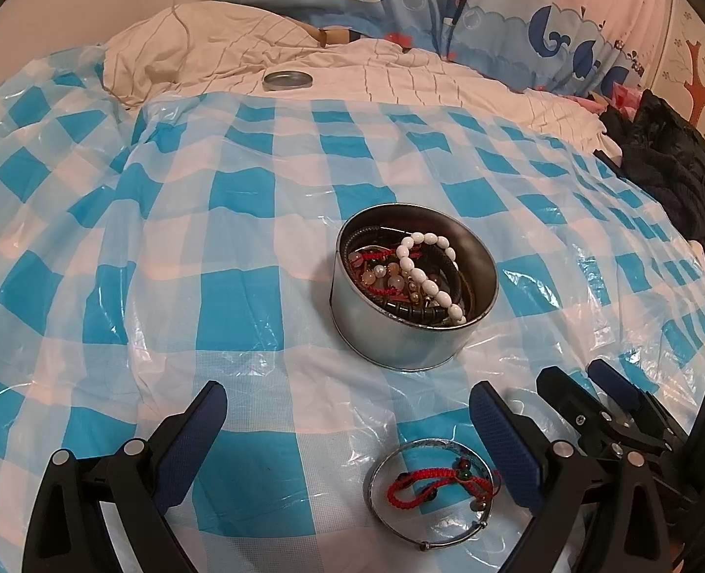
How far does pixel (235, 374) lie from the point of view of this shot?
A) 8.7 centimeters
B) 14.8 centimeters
B)
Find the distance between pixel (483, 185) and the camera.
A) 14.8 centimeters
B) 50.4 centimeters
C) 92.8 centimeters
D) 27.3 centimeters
D)
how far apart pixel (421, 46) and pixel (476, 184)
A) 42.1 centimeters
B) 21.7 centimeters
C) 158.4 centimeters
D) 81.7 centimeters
D)
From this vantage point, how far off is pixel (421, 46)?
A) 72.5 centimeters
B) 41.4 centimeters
A)
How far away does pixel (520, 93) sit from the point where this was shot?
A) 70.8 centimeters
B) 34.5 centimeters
A)
